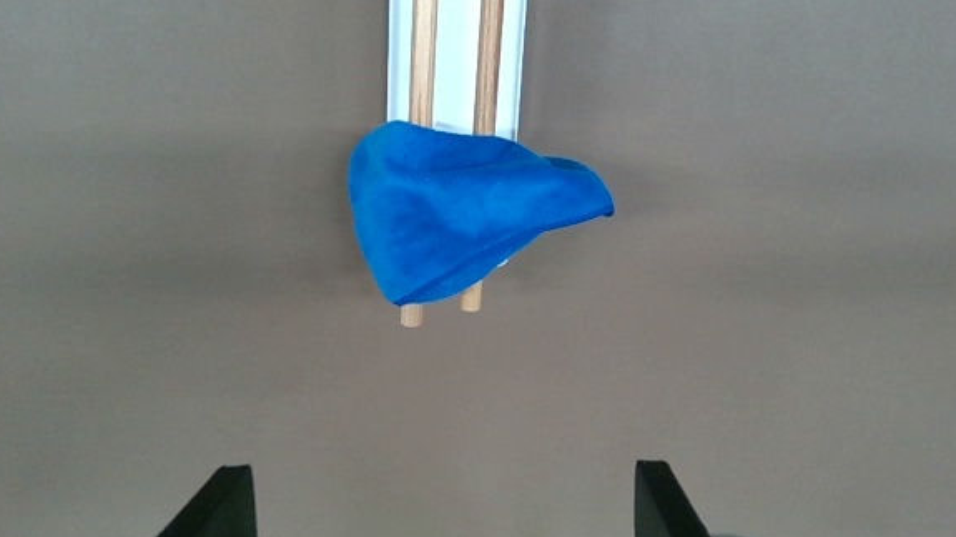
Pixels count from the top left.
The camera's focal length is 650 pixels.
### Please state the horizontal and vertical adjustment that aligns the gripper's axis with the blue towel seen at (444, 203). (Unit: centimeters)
Left: 1.8 cm, up: 5.8 cm

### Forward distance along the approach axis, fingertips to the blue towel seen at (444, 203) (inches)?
9.7 in

